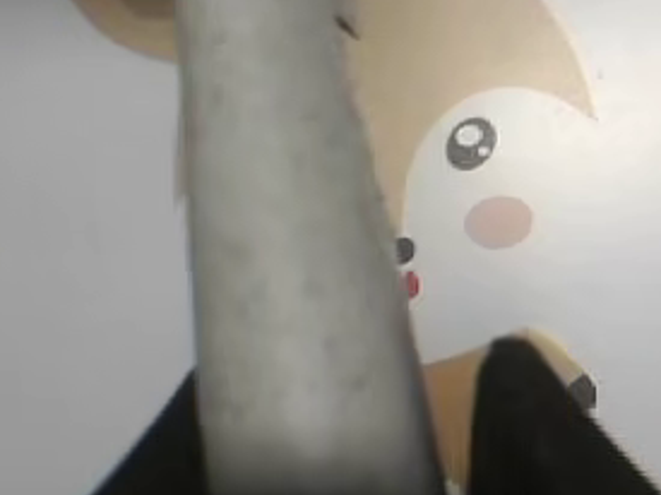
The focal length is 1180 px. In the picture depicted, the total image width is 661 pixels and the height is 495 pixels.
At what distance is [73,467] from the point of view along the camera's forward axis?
0.856 ft

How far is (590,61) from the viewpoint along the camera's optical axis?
24.6cm

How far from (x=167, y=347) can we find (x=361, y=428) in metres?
0.17

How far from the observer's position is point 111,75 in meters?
0.27

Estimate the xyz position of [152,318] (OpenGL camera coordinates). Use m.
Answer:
(-0.039, -0.015, -0.260)

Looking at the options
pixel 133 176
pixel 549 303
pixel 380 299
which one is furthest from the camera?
pixel 133 176

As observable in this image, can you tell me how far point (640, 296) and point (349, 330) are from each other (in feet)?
0.51

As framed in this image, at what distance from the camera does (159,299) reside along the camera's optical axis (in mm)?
261

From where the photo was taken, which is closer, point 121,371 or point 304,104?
point 304,104

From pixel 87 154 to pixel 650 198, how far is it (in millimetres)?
124

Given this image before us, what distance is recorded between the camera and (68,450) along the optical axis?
0.26 metres

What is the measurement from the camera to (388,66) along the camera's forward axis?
25.5 centimetres

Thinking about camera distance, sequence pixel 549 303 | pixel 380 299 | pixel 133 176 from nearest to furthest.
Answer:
pixel 380 299 < pixel 549 303 < pixel 133 176

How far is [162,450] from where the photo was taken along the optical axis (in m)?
0.10

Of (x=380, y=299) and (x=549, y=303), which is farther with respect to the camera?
(x=549, y=303)

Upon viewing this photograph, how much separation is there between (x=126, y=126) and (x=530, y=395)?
0.18 metres

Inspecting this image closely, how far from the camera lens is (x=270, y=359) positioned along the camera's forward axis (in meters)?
0.09

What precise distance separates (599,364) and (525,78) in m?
0.06

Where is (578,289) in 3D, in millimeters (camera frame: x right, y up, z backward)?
(51, -9, -241)

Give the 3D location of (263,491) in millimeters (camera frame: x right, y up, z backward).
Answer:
(-5, -18, -89)

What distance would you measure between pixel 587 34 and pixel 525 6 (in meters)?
0.01

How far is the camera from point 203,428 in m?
0.10
